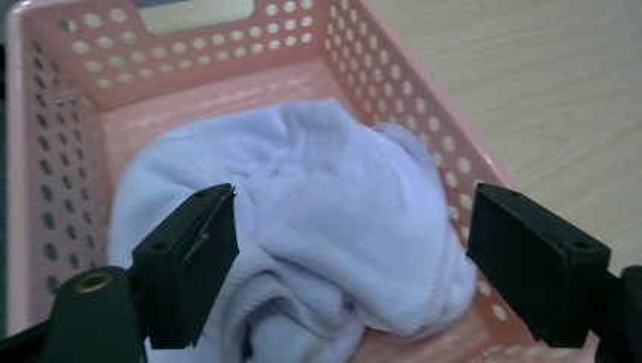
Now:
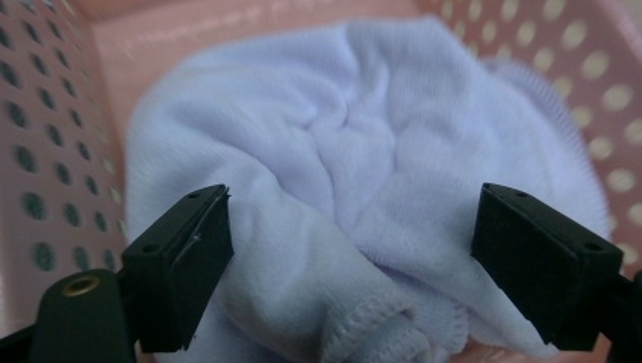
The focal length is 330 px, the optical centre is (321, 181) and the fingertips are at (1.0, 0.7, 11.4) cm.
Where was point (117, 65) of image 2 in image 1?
[116, 140]
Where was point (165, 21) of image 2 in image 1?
[155, 109]
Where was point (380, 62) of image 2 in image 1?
[300, 128]
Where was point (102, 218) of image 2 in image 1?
[92, 240]
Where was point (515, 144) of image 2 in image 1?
[378, 175]
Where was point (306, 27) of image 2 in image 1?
[257, 109]
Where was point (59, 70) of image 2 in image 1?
[75, 142]
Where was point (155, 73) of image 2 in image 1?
[142, 144]
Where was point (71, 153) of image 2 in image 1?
[77, 195]
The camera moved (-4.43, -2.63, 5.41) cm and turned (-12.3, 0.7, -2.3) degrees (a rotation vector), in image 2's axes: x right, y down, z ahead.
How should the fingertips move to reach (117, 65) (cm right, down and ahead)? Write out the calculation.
Match in image 1: (116, 140)
Lens distortion: small
With the camera's turn undone = (116, 140) rotated by (12.3, -0.7, 2.3) degrees = (102, 55)
Shift in x = 102 − 117 = -15 px
Pixels from centre = 102 − 321 = -219 px
Depth = (focal length × move right − pixels from centre × move ahead) / shift = (330 × (-4.43) − (-219) × 5.41) / (-15) = (-1461.9 − (-1184.79)) / (-15) = -277.11 / (-15) = 18.5 cm
Right of the camera ≈ -11.6 cm
Down from the camera ≈ -6.6 cm
Offset = (right, down, depth) − fingertips = (-11.6, -6.6, 18.5) − (1.0, 0.7, 11.4) = (-12.6, -7.3, 7.1) cm
Between the fingers? no
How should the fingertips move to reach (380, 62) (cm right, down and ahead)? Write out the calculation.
Match in image 1: (300, 128)
Lens distortion: small
With the camera's turn undone = (300, 128) rotated by (12.3, -0.7, 2.3) degrees = (298, 50)
Shift in x = 298 − 380 = -82 px
Pixels from centre = 298 − 321 = -23 px
Depth = (focal length × move right − pixels from centre × move ahead) / shift = (330 × (-4.43) − (-23) × 5.41) / (-82) = (-1461.9 − (-124.43)) / (-82) = -1337.47 / (-82) = 16.3 cm
Right of the camera = (x − centre x) × depth / focal length = (380 − 321) × 16.3 / 330 = 2.9 cm
Down from the camera = (y − centre y) × depth / focal length = (62 − 181) × 16.3 / 330 = -5.9 cm
Offset = (right, down, depth) − fingertips = (2.9, -5.9, 16.3) − (1.0, 0.7, 11.4) = (1.9, -6.6, 4.9) cm
Between the fingers? no
